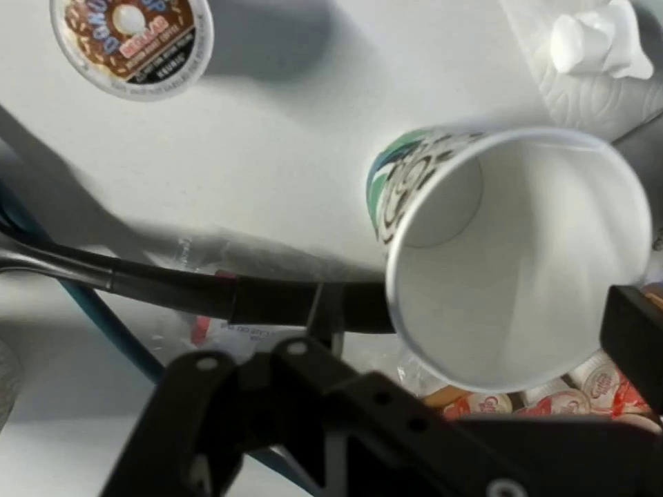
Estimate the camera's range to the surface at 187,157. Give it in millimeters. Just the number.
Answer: 241
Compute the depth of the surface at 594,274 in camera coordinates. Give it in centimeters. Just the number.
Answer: 17.5
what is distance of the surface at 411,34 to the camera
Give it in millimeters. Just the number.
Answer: 232
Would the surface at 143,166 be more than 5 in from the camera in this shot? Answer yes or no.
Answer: Yes.
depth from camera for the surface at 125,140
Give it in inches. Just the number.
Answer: 9.3
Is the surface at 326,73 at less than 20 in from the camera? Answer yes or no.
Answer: Yes.
